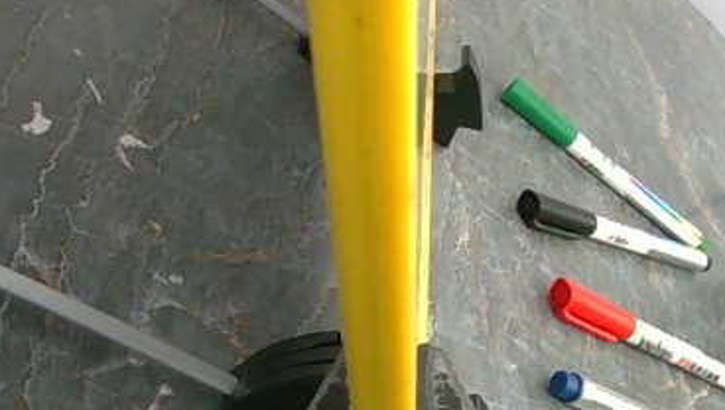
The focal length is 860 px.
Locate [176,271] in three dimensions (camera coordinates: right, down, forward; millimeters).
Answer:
(-47, 17, 220)

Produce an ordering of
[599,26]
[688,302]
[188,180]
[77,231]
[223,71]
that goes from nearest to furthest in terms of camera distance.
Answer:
[77,231] < [188,180] < [223,71] < [688,302] < [599,26]

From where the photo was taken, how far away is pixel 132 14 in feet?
0.872

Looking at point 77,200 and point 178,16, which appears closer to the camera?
point 77,200

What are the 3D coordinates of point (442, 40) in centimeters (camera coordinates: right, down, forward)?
(3.6, -7.4, 38.9)

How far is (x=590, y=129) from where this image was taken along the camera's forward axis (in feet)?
1.450

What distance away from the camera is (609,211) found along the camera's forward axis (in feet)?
1.307

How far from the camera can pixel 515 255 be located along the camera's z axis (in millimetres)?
325

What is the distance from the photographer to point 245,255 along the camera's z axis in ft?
0.783

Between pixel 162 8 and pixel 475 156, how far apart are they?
13.7 cm

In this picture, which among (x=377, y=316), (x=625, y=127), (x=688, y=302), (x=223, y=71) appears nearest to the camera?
(x=377, y=316)

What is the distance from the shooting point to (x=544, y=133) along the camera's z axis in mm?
394

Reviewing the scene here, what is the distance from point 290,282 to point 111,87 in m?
0.073

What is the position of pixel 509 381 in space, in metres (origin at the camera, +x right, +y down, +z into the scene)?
(0.049, 0.059, 0.278)

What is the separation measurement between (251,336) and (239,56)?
0.346 ft

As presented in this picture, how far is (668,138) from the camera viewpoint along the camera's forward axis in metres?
0.509

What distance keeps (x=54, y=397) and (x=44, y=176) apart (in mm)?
58

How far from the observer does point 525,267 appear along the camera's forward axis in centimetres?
32.4

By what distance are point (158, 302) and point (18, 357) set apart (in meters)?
0.038

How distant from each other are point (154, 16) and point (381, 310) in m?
0.226

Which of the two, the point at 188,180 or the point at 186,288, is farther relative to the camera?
the point at 188,180

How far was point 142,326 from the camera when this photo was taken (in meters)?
0.204

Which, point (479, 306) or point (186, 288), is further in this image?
point (479, 306)
